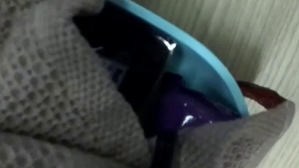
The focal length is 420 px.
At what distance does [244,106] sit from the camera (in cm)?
17.4

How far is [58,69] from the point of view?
0.500ft

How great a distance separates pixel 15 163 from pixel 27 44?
0.132 ft

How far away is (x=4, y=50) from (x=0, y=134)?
29 millimetres

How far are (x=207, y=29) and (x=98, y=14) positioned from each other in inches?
2.03

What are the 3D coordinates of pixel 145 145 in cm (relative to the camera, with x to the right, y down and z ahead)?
(-0.1, 2.4, 16.5)

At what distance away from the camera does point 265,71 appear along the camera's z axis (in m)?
0.200

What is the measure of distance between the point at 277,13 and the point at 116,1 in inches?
2.95

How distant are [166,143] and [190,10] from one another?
72 millimetres

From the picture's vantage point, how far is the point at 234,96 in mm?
171

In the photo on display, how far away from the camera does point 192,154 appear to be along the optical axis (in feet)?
0.532

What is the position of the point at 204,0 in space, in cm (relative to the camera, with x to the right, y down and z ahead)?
(2.5, -3.7, 18.7)

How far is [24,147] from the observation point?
0.503 ft

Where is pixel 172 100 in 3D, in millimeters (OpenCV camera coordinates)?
(10, 7, 178)

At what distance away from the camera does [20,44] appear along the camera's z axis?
15.2cm

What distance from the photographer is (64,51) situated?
0.152 metres

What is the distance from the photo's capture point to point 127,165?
0.164m

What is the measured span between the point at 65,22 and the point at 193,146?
2.56 inches
